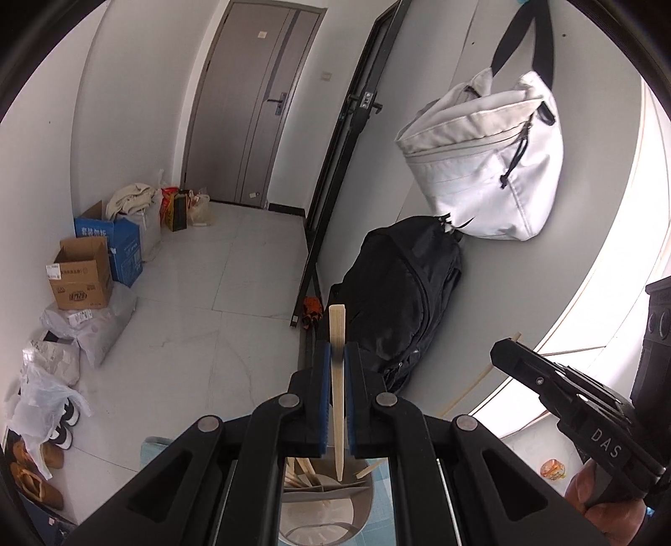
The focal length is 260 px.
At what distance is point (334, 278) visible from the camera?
4.110 feet

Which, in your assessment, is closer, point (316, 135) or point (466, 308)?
point (466, 308)

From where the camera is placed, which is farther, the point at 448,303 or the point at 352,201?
the point at 352,201

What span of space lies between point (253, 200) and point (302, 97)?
1073mm

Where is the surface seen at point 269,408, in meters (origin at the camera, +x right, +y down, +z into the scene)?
(-0.021, 0.039, 0.075)

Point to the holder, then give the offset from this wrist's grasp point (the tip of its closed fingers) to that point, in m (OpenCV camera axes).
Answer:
(331, 495), offset (-0.003, 0.199, 0.091)

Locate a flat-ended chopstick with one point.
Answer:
(338, 378)

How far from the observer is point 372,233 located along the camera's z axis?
1.727 feet

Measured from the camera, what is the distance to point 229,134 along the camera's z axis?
72.72 inches

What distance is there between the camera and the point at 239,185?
217.3 centimetres

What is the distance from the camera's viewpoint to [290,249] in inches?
72.19

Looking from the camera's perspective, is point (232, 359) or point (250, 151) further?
point (250, 151)

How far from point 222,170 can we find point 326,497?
2463mm

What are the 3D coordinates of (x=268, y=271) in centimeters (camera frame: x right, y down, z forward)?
(-40.3, -9.4, 152.3)

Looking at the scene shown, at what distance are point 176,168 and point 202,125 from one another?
17.81 inches

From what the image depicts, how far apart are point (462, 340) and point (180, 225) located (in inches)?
72.21

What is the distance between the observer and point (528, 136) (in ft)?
0.59

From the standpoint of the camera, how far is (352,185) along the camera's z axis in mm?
1163

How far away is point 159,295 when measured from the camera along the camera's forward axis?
106.3 centimetres
